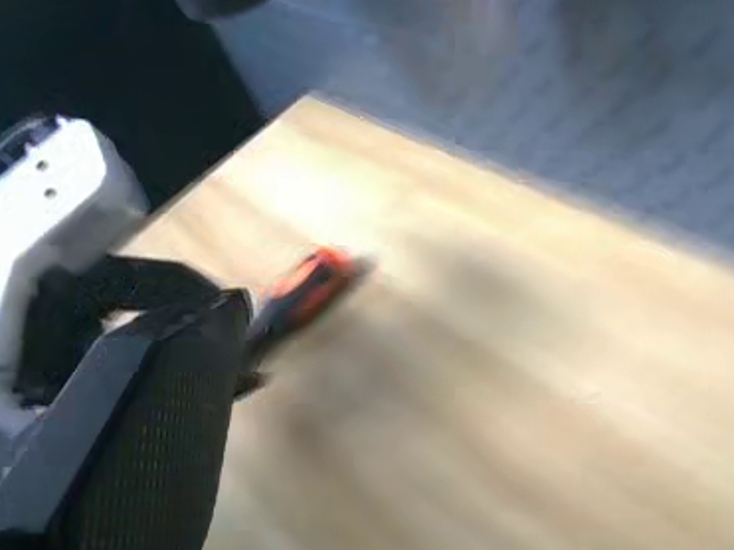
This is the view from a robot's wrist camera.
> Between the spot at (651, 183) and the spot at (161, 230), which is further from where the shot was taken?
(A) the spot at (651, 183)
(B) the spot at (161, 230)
(B)
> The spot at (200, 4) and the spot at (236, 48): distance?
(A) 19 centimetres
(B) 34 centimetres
(B)
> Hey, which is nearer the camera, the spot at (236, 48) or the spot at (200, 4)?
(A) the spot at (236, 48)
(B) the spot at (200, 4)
(B)
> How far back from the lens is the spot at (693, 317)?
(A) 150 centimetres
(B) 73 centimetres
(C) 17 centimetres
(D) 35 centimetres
(D)
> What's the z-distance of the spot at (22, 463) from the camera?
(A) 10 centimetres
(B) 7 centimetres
(B)
